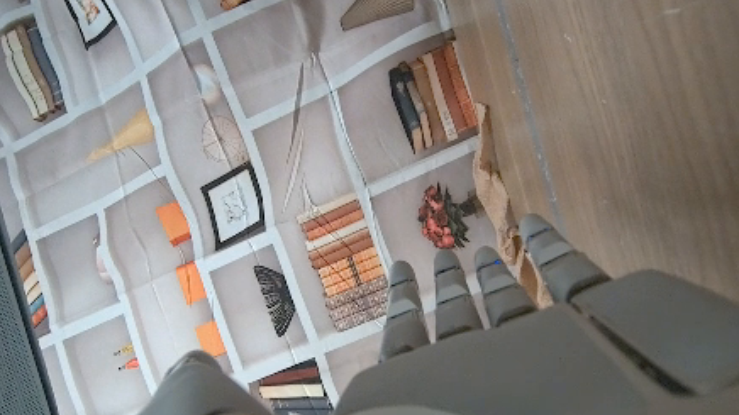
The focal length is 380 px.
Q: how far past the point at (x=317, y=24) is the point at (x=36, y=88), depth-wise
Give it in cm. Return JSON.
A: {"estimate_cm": 10.9}
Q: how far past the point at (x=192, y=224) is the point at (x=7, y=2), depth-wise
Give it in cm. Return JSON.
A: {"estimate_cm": 10.1}
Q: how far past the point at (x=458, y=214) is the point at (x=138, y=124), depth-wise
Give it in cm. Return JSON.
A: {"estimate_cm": 10.6}
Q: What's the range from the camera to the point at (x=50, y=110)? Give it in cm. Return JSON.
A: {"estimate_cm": 73.2}
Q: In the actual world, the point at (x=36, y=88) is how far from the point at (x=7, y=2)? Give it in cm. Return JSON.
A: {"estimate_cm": 15.7}
